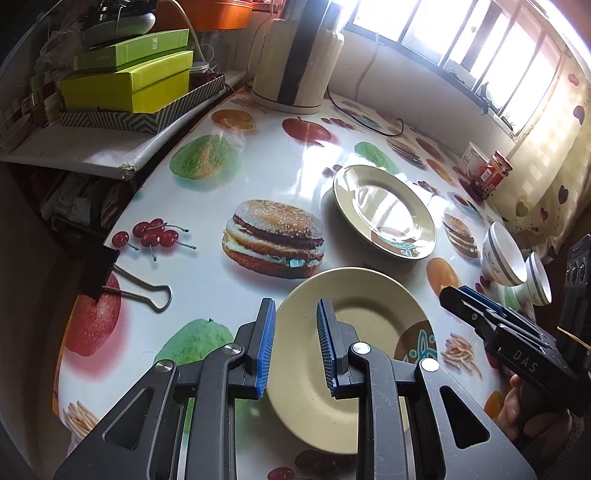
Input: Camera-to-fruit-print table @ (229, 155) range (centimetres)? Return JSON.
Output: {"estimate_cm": 25.6}
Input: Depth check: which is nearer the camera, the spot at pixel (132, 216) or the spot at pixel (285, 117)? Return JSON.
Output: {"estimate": "spot at pixel (132, 216)"}
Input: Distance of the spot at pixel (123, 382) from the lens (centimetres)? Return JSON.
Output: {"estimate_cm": 10.9}
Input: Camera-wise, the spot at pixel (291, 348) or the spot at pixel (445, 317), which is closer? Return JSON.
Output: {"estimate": "spot at pixel (291, 348)"}
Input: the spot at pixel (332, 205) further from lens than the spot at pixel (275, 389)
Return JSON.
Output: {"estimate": true}
